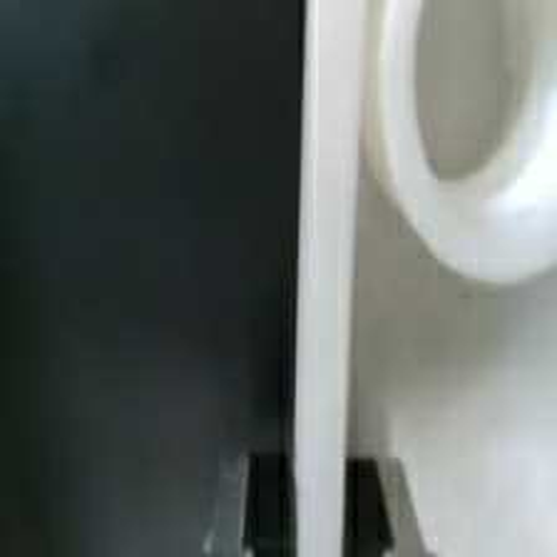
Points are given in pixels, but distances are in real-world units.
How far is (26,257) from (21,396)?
0.020 meters

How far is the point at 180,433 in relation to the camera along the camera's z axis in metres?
0.097

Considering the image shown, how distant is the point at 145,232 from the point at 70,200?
0.017 metres

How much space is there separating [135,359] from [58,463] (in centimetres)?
2.6

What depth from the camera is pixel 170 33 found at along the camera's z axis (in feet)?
0.277

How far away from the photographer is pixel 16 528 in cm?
10.2

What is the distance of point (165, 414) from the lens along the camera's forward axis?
97mm

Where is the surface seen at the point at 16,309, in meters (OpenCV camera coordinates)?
(-0.064, 0.005, 0.094)

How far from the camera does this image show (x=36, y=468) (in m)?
0.100

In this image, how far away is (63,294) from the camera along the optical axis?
3.68 inches

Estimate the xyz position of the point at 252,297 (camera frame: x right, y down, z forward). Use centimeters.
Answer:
(-0.7, 0.3, 9.2)

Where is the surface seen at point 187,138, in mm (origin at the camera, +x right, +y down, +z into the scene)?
(-21, -17, 87)

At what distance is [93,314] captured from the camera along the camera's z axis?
94 mm

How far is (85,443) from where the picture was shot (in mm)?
98

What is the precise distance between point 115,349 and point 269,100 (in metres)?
0.050

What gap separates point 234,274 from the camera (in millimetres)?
92

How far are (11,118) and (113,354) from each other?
0.122ft
